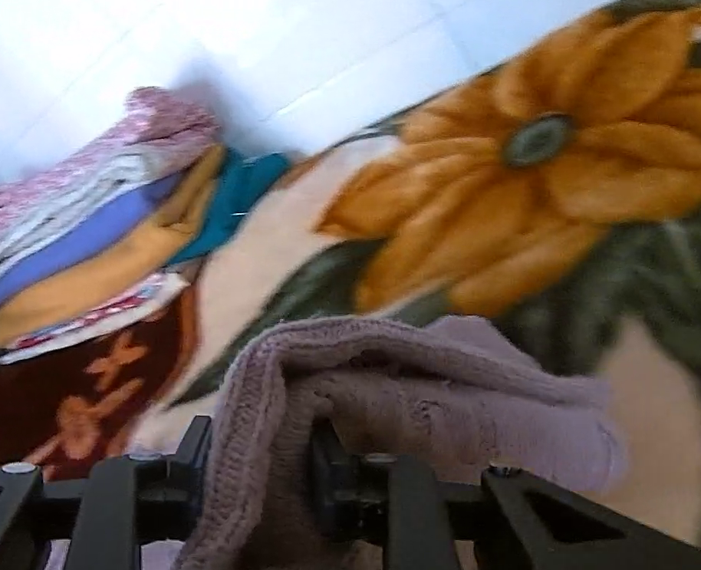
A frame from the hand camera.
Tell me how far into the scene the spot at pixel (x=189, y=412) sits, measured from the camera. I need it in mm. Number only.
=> 498
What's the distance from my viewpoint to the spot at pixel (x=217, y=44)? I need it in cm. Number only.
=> 82.0
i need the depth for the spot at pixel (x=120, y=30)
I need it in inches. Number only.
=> 31.7
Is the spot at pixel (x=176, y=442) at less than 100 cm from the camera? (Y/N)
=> Y
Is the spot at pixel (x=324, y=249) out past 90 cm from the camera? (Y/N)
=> N
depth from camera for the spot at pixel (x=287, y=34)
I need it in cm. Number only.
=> 80.6
